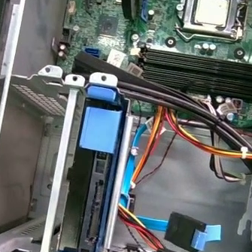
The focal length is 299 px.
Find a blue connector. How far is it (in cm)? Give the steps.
Pixel: (193, 231)
Edges: (187, 251), (197, 220)
Span in pixels = √((197 - 187)² + (251 - 220)²) = 33 px
Actual span ≈ 1.5 cm
Distance from the camera = focal length × actual span / span in pixels = 299 × 1.5 / 33 = 13.6 cm
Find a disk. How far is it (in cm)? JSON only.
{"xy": [91, 199], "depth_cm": 18.9}
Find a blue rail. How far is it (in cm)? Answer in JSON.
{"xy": [98, 125], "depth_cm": 18.6}
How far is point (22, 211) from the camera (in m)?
0.313
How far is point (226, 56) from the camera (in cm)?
32.0
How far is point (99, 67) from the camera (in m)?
0.261
